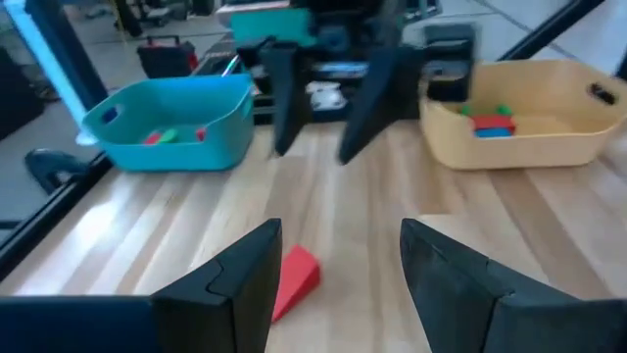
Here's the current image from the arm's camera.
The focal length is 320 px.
Along the line the hand is pointing, how far ahead of the fingertips does the red block at (299, 279) lie, in millimetres? A rough figure will do.
120 mm
Looking through the gripper camera, what's the vertical distance between the gripper's aim line and the red block at (299, 279), in millimetres? A rough figure will do.
Down: 111 mm
Exercise: find the lateral displacement from the fingertips to the red block at (299, 279). Answer in millimetres. A rough figure will do.
Left: 24 mm
